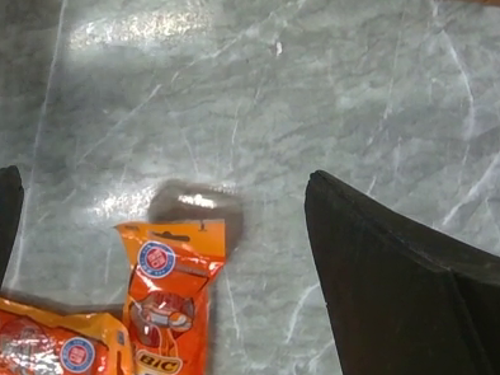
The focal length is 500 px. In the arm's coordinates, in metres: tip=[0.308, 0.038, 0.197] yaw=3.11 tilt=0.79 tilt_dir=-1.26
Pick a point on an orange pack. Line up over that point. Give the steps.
Orange pack: pixel (75, 357)
Going straight down, the gripper lands at: (263, 109)
Offset right in the image ≈ -0.130 m
Offset up in the image ≈ -0.188 m
Image right, in the arm's axes = (cos(yaw), sin(yaw)) = (cos(3.11), sin(3.11)) = (-1.000, 0.032)
Image up, in the arm's axes = (-sin(yaw), cos(yaw)) = (-0.032, -1.000)
Move = offset right × image right + offset up × image up = -0.130 × (-1.000, 0.032) + (-0.188) × (-0.032, -1.000) = (0.136, 0.184) m
Goal = tip + move = (0.308, 0.038) + (0.136, 0.184) = (0.444, 0.222) m
Distance to move = √(0.136² + 0.184²) = 0.229 m
Lined up already (within 0.02 m)? 0.229 ≥ 0.02, so no
